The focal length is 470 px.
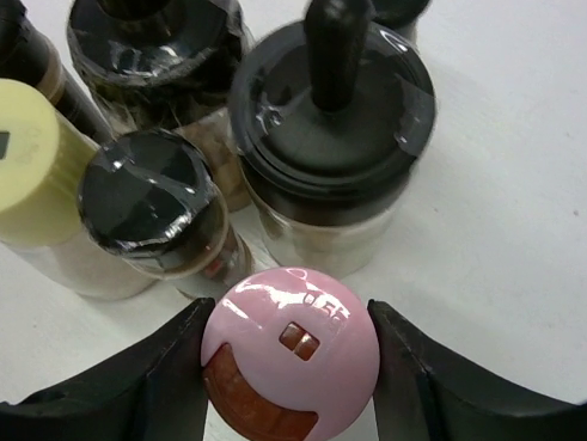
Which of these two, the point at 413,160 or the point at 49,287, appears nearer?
the point at 413,160

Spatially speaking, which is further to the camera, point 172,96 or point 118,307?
point 118,307

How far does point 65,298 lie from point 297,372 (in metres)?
0.17

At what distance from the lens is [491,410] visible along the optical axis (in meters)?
0.06

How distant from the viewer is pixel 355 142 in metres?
0.13

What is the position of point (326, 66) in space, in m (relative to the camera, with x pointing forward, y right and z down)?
(0.115, 0.008, -0.037)

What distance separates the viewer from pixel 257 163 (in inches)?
5.31

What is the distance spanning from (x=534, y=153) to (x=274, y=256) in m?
0.15

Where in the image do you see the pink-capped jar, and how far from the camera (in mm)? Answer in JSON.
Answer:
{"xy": [292, 348], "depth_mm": 115}

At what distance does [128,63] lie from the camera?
143 millimetres

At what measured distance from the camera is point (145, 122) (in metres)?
0.16

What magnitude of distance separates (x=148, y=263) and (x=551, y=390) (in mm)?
190

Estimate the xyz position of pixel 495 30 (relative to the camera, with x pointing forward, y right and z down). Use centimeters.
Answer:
(27.5, 11.6, -10.9)

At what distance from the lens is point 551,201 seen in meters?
0.24

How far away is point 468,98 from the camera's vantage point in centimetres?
26.1

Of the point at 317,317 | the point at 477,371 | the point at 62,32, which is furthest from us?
the point at 62,32

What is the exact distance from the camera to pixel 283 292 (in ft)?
0.40
